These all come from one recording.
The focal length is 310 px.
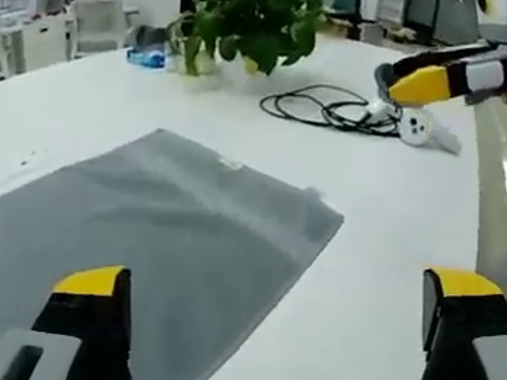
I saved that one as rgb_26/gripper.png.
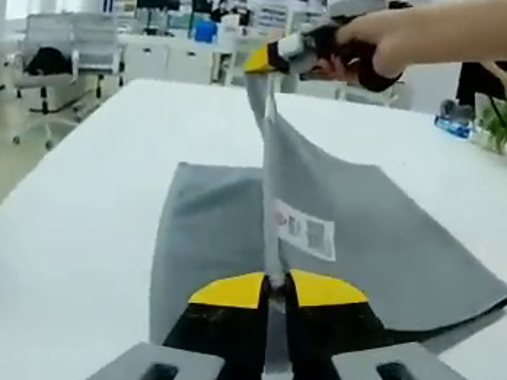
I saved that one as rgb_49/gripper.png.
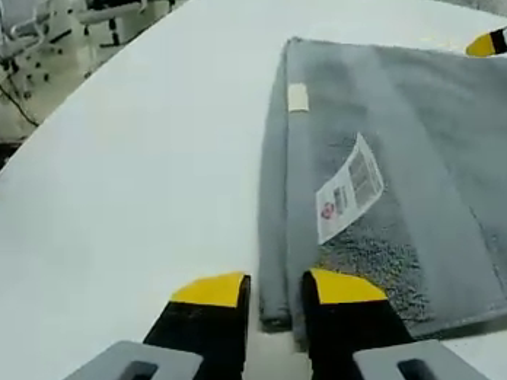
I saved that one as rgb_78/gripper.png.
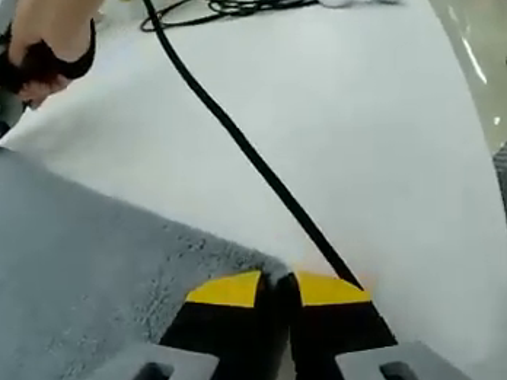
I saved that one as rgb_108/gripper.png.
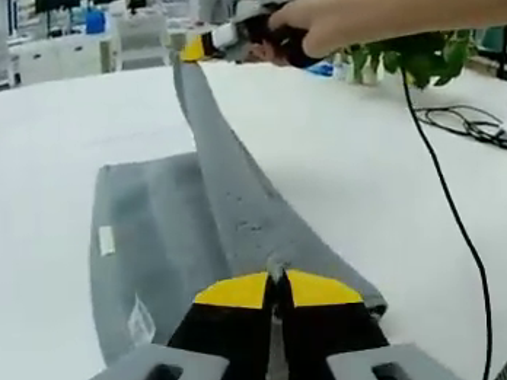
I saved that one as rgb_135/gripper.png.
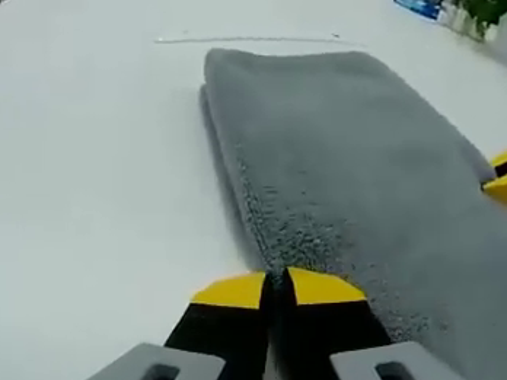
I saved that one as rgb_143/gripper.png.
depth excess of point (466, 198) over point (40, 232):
0.9 inches
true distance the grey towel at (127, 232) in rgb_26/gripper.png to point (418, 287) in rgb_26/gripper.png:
12.5 inches
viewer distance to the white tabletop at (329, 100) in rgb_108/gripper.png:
8.6 inches
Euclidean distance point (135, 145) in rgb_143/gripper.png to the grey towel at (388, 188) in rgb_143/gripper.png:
6.1 inches
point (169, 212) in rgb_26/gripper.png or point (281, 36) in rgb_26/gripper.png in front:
point (169, 212) in rgb_26/gripper.png
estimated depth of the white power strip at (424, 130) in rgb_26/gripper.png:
20.4 inches
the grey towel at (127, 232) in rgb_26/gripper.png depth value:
12.9 inches
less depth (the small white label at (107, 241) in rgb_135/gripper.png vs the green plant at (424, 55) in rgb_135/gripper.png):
the small white label
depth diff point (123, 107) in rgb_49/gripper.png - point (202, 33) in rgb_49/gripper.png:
-96.6 inches
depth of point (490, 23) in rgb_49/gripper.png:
6.2 inches
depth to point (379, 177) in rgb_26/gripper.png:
17.6 inches
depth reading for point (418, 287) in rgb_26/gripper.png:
11.1 inches
